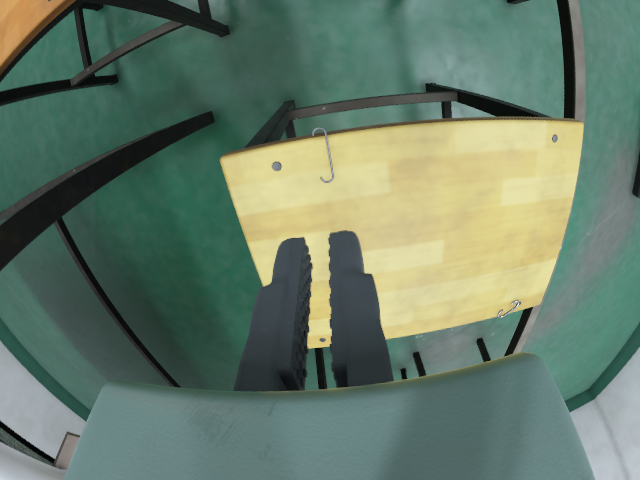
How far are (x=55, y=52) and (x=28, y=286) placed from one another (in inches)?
48.25

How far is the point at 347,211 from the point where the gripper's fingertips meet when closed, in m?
0.10

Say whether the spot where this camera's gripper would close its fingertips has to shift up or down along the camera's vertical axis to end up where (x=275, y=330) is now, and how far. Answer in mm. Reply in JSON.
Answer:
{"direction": "down", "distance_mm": 31}

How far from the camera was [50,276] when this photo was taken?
35.28 inches

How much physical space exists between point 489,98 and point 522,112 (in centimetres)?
9.4

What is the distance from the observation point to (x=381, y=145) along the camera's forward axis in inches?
7.99

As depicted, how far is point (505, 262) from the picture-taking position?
260mm

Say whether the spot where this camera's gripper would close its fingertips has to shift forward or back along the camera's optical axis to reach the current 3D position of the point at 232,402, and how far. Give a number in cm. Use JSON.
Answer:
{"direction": "back", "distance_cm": 9.5}

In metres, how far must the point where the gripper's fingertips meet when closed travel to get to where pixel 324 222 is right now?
0.10

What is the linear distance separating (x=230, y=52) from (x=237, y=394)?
67.7 centimetres

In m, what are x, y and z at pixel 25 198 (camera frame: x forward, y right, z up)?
(0.570, -0.953, 0.134)

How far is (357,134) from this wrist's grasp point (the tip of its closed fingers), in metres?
0.10

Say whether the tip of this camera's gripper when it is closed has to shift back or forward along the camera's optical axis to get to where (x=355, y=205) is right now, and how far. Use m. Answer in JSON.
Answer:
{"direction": "forward", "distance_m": 0.095}

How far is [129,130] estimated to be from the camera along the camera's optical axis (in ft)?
1.98

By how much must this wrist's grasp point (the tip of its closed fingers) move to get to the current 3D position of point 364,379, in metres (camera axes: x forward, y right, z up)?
(-0.080, 0.009, -0.037)

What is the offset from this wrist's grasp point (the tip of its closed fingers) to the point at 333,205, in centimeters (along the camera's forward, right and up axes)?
(9.5, 1.0, 2.0)

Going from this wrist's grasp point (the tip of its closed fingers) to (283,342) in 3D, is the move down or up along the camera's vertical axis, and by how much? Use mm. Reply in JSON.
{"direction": "down", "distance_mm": 33}

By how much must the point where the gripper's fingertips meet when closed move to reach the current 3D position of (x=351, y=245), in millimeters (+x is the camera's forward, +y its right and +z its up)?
(-35, 11, -9)

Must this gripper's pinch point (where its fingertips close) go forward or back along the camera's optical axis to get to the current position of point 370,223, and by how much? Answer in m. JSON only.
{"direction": "forward", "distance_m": 0.104}

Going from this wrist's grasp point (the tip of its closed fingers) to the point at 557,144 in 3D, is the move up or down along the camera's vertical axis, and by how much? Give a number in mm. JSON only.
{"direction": "up", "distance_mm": 80}
